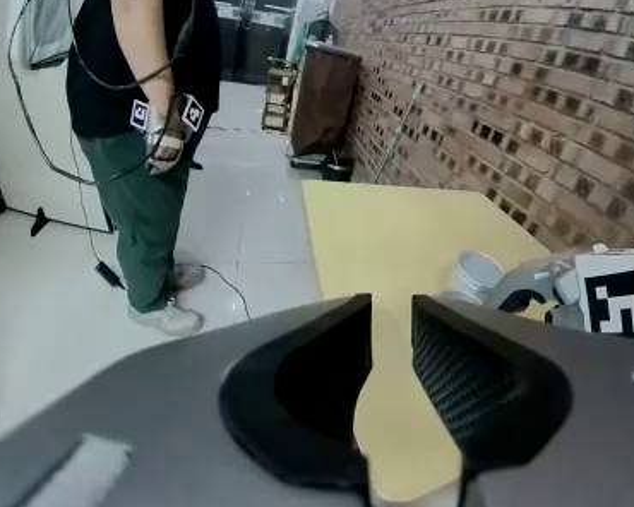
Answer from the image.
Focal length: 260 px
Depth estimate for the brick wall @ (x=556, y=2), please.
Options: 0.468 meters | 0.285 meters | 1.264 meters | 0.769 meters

0.285 meters

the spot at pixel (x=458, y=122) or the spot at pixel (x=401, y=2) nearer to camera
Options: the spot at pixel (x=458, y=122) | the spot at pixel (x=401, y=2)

the spot at pixel (x=458, y=122)

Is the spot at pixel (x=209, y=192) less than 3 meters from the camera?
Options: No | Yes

Yes

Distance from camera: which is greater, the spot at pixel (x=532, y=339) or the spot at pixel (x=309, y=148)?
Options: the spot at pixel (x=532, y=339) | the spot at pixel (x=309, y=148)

the spot at pixel (x=309, y=148)

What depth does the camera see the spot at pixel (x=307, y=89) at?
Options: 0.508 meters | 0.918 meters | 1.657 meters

1.657 meters

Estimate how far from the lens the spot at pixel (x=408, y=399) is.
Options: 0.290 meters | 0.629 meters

0.290 meters

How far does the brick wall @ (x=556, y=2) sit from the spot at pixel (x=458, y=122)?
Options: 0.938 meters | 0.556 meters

0.556 meters

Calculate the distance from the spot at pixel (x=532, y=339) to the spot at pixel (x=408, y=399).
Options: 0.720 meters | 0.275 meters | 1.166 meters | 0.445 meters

0.275 meters

